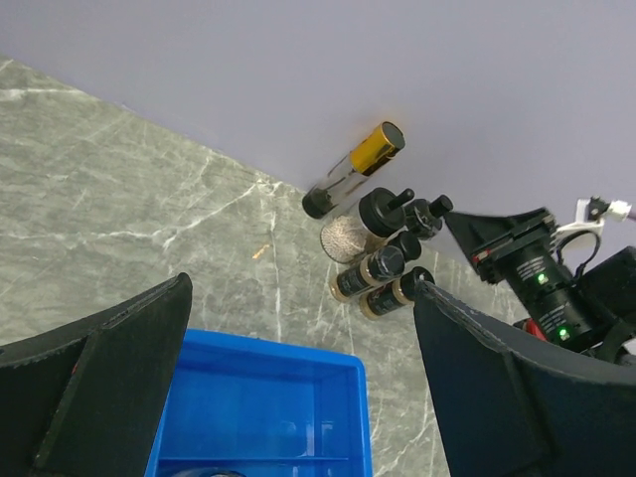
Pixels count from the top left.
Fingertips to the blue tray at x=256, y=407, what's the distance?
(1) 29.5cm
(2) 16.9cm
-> (1)
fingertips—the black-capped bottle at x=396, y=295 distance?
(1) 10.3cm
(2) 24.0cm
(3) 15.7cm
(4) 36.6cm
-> (4)
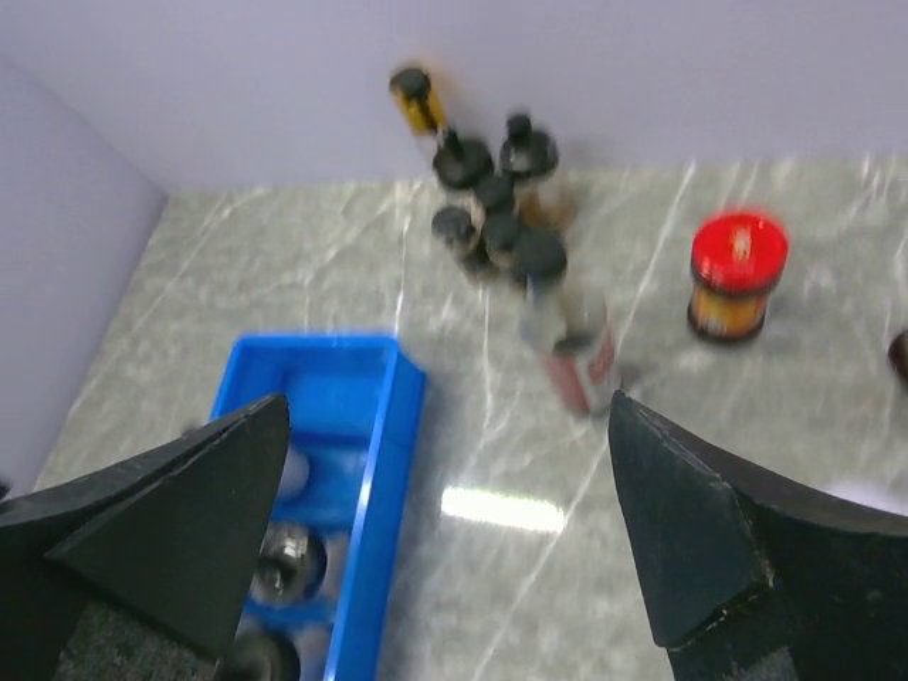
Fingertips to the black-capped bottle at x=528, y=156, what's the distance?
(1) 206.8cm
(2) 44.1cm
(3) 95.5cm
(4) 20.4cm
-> (2)
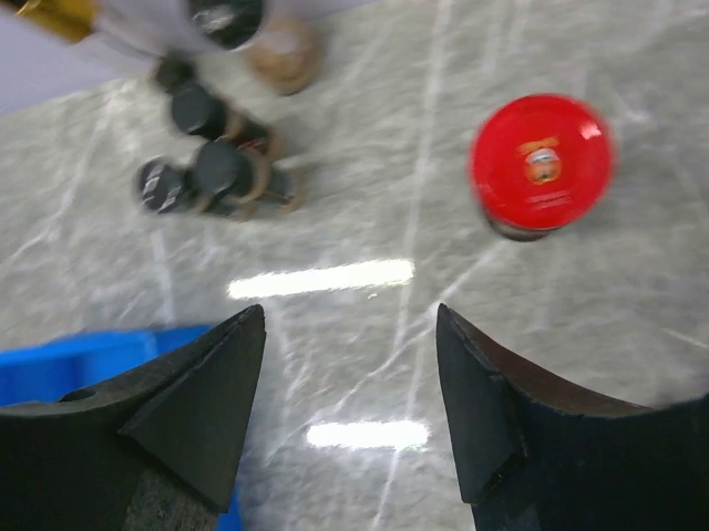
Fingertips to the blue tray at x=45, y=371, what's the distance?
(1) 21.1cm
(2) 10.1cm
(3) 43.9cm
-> (3)
